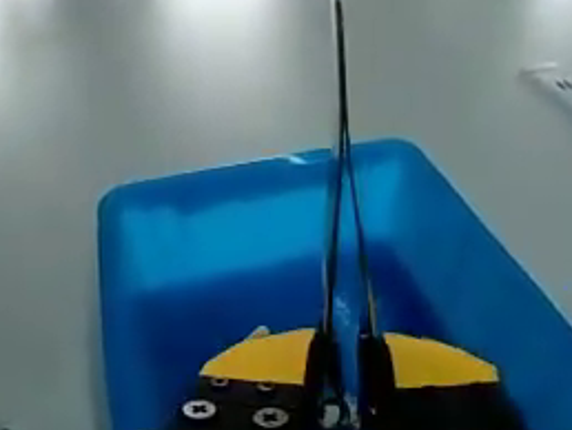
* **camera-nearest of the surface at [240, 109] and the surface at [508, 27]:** The surface at [240, 109].
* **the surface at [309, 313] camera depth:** 7.3 inches.
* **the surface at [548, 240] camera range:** 8.2 inches.
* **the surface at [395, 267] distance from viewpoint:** 7.7 inches.
